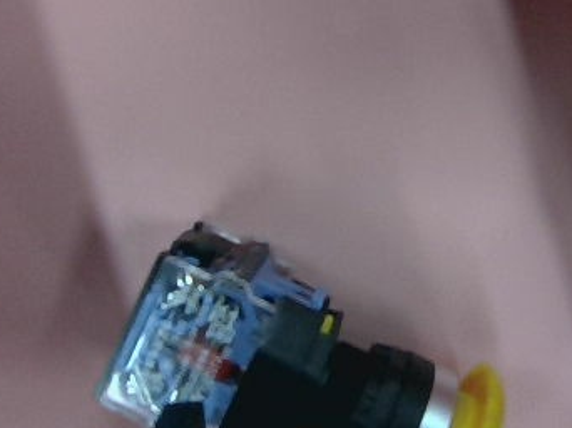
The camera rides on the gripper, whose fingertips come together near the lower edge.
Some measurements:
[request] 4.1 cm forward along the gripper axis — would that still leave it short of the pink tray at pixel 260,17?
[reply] Nope.
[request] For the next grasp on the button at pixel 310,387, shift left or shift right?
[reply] Left.
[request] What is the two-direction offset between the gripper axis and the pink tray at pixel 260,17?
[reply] 3.8 cm to the left, 8.2 cm up.
